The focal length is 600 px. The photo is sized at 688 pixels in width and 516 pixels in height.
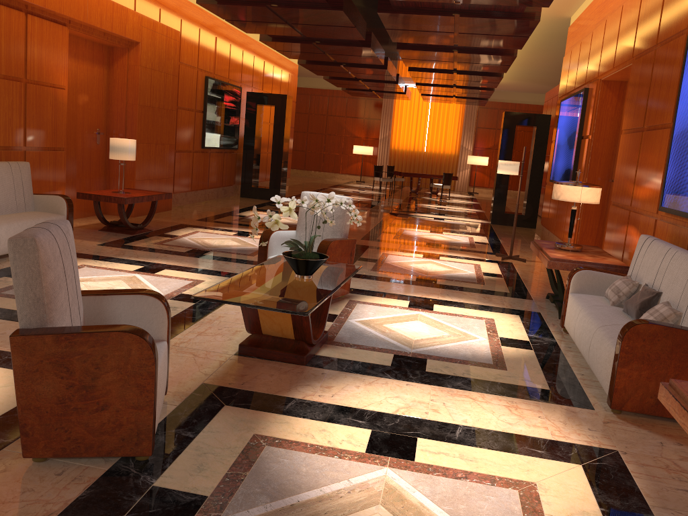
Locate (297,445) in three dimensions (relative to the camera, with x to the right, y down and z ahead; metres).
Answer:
(-0.22, 1.01, 2.85)

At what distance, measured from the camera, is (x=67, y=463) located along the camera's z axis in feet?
8.32

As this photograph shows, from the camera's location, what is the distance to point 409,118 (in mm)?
24628

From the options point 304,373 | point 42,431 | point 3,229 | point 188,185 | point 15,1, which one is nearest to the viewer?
point 42,431

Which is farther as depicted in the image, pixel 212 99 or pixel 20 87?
pixel 212 99

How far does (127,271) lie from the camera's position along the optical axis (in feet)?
19.6

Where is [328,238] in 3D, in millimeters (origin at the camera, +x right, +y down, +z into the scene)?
(-144, 38, 5674)

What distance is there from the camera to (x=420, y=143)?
974 inches

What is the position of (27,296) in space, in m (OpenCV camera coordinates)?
(-1.30, 0.26, 2.45)

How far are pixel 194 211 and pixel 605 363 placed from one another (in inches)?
340

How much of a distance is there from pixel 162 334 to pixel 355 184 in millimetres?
20315

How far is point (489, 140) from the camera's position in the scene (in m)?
24.3

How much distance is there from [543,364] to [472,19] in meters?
5.40

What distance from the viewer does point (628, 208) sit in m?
6.19

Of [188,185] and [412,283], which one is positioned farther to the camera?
[188,185]

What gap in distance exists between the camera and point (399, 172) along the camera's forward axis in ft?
65.5

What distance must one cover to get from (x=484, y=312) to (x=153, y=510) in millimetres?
3951

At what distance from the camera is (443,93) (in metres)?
18.2

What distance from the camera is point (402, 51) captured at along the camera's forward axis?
36.6ft

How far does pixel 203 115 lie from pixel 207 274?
266 inches

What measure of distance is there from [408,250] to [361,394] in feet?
17.8

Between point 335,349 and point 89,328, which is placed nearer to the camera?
point 89,328

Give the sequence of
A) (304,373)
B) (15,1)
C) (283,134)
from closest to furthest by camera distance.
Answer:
(304,373) → (15,1) → (283,134)
